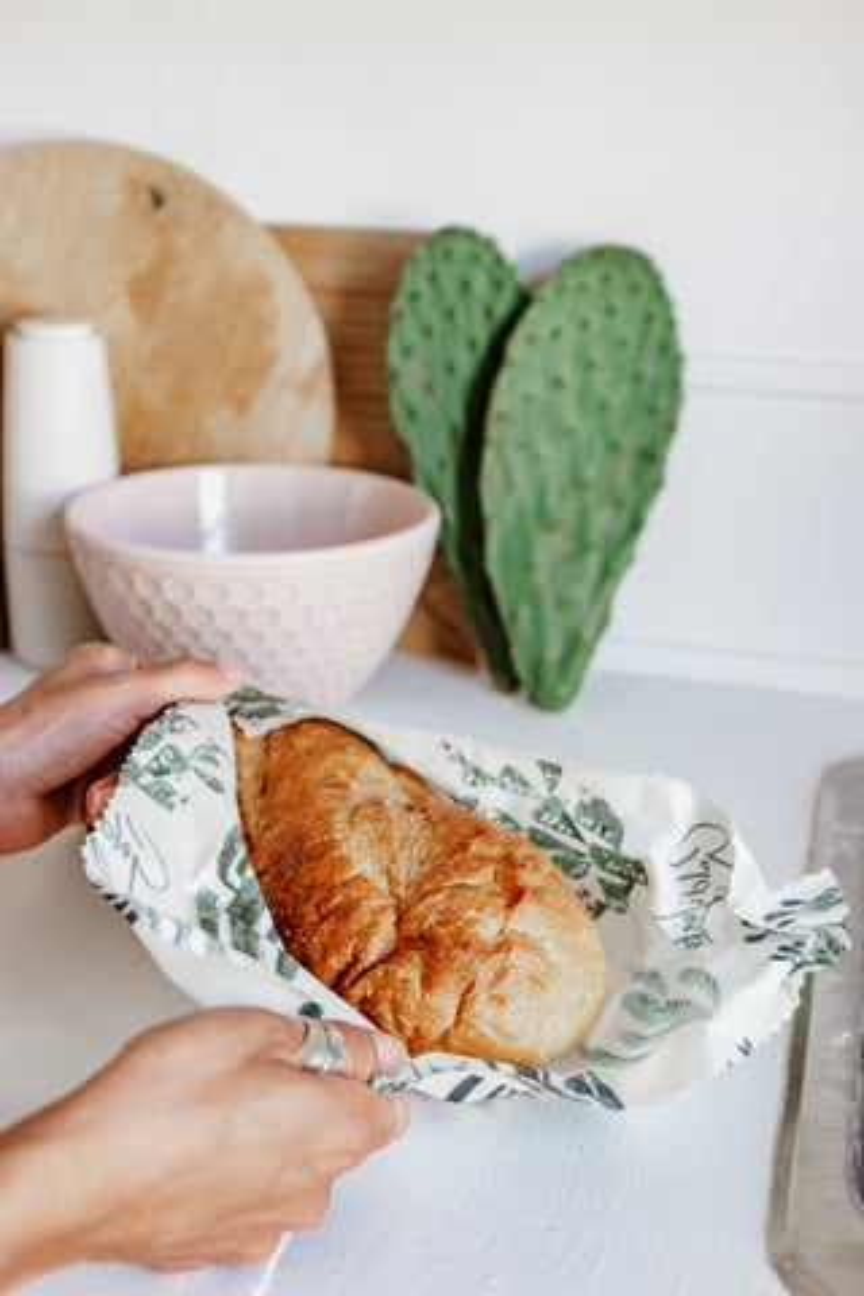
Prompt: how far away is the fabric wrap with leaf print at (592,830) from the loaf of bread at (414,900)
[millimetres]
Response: 107 mm

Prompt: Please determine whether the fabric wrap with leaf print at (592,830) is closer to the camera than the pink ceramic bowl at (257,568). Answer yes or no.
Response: yes

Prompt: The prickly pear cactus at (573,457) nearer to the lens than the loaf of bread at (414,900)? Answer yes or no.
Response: no

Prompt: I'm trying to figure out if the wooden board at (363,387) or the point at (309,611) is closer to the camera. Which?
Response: the point at (309,611)

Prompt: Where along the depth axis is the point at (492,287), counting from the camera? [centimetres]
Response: 146.0 cm

